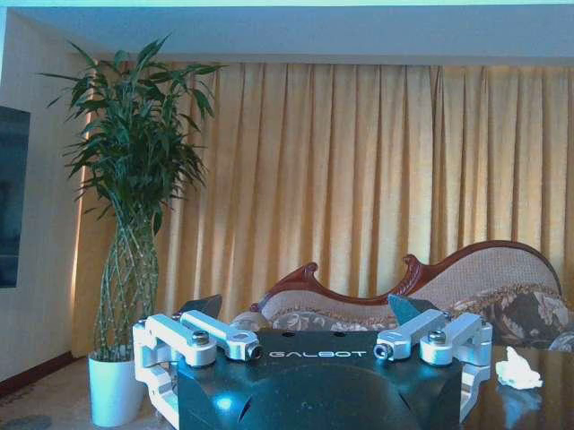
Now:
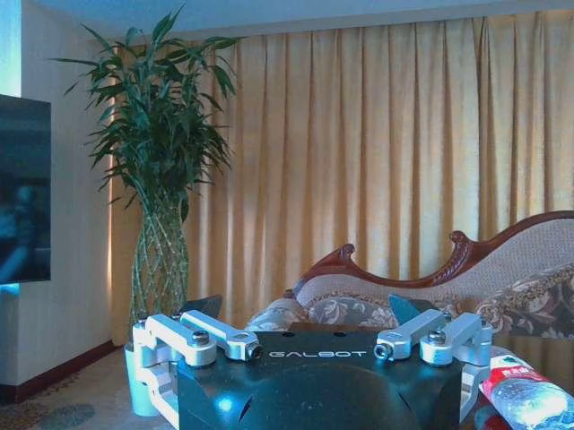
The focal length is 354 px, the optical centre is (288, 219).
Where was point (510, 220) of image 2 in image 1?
[457, 246]
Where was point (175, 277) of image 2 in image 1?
[144, 288]
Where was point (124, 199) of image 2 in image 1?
[97, 210]
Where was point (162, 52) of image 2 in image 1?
[145, 72]
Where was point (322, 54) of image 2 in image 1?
[296, 85]
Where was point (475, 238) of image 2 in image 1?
[426, 261]
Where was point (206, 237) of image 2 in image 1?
[176, 251]
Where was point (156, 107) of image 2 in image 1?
[137, 124]
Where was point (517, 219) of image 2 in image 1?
[463, 245]
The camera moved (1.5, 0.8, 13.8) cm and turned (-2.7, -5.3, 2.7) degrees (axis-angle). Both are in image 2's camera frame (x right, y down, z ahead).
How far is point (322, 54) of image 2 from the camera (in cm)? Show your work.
In image 1: (296, 85)
Lens distortion: small
With the camera's turn undone = (296, 85) rotated by (2.7, 5.3, -2.7) degrees = (322, 64)
Shift in y = 64 − 54 = 10 px
Pixels from centre = 64 − 219 = -155 px
Depth = (focal length × move down − pixels from centre × move ahead) / shift = (354 × 0.8 − (-155) × 13.8) / 10 = (283.2 − (-2139)) / 10 = 2422.2 / 10 = 242.2 cm
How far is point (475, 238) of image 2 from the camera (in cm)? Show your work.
In image 1: (426, 261)
Lens distortion: small
With the camera's turn undone = (426, 261) rotated by (2.7, 5.3, -2.7) degrees = (466, 238)
Shift in x = 466 − 475 = -9 px, too small to triangulate
Depth ≈ 220.8 cm
